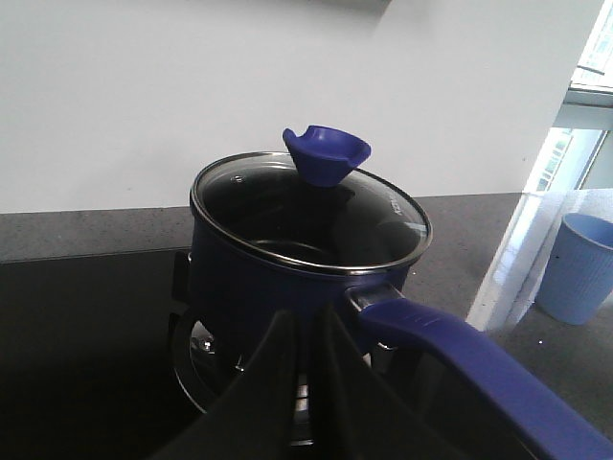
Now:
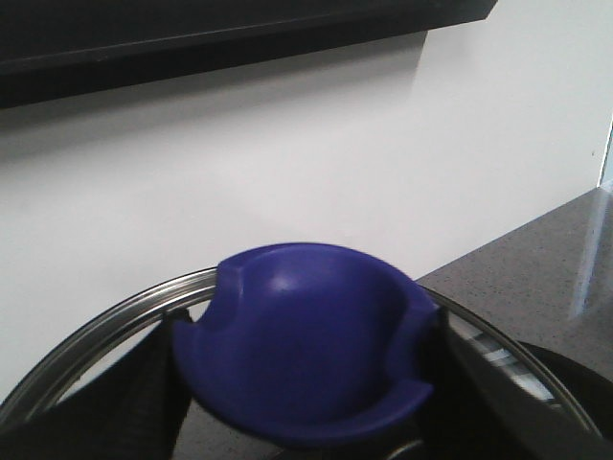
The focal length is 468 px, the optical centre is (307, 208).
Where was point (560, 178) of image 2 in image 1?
[489, 169]
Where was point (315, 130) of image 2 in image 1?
[286, 33]
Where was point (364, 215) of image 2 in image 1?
[309, 123]
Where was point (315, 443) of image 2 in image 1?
on the gripper
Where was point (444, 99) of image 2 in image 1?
[400, 53]
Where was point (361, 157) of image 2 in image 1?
[318, 72]
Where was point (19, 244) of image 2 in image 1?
[41, 20]
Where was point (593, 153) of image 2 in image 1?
[525, 159]
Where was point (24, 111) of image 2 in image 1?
out of view
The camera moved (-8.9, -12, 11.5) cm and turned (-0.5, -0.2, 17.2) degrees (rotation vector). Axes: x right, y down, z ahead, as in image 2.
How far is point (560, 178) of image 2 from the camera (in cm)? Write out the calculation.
In image 1: (489, 169)
Lens distortion: small
With the camera's turn undone = (489, 169) rotated by (0.5, 0.2, -17.2) degrees = (471, 112)
Disparity in x = 471 - 560 = -89 px
Pixels from centre = 471 - 307 = 164 px
Depth = (focal length × move right - pixels from centre × move ahead) / disparity = (468 × (-8.9) - 164 × 11.5) / (-89) = (-4165.2 - 1886) / (-89) = -6051.2 / (-89) = 68.0 cm
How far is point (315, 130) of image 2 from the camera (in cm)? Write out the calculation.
In image 1: (286, 33)
Lens distortion: small
With the camera's turn undone = (286, 33) rotated by (0.5, 0.2, -17.2) degrees = (236, 42)
Disparity in y = 42 - 130 = -88 px
Pixels from centre = 42 - 208 = -166 px
Depth = (focal length × move down - pixels from centre × move ahead) / disparity = (468 × (-12) - (-166) × 11.5) / (-88) = (-5616 - (-1909)) / (-88) = -3707 / (-88) = 42.1 cm
